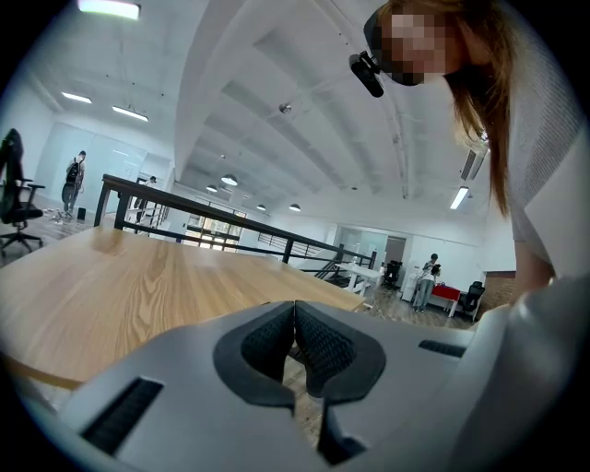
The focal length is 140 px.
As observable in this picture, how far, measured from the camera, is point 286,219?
714.5cm

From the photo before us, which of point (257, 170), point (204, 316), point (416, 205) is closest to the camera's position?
point (204, 316)

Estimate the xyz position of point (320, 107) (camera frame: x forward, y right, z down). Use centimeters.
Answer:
(226.0, 51.5, -264.2)

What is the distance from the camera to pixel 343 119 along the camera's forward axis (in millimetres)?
2442

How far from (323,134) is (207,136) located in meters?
3.774

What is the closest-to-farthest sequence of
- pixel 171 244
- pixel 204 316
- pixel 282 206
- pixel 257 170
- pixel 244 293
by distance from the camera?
1. pixel 204 316
2. pixel 244 293
3. pixel 171 244
4. pixel 257 170
5. pixel 282 206

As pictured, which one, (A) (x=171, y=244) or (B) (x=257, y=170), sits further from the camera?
(B) (x=257, y=170)

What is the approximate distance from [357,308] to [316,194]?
20.949 ft

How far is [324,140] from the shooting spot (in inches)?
130.42

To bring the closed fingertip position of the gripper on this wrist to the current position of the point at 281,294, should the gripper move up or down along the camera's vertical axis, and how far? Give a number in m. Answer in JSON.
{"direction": "down", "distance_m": 0.169}

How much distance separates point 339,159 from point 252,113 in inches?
110.76

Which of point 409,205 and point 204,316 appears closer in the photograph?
point 204,316

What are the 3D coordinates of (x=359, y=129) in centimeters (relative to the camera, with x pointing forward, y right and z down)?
(256.8, 145.1, -240.9)

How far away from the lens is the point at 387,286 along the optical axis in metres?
5.026

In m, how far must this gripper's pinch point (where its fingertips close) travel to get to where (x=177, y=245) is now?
0.900

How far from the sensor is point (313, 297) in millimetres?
543

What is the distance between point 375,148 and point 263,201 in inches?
232.18

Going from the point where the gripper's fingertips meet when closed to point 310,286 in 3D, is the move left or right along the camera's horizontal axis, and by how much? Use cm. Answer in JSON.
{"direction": "right", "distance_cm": 6.7}

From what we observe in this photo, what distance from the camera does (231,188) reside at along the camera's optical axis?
256.40 inches

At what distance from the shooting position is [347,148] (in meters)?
3.148

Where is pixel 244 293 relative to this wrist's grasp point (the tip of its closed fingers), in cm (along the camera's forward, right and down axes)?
(31.0, -17.3, 13.9)

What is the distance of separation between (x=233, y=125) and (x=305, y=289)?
4740mm

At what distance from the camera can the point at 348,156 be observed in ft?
11.963

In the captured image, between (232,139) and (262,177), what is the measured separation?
2.395 meters

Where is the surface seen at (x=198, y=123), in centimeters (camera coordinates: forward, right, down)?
(296.9, -288.0, -333.6)

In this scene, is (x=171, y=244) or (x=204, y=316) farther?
(x=171, y=244)

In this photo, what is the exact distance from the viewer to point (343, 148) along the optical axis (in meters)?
3.408
